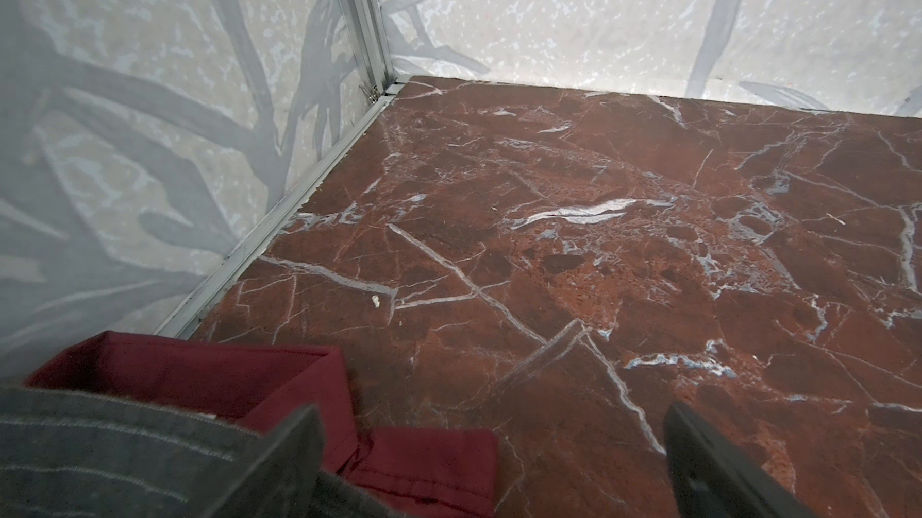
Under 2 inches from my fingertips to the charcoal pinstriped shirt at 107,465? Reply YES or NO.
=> NO
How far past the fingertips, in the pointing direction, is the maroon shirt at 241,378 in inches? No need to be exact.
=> 2 inches
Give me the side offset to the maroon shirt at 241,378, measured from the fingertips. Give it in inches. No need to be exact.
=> 4 inches to the left
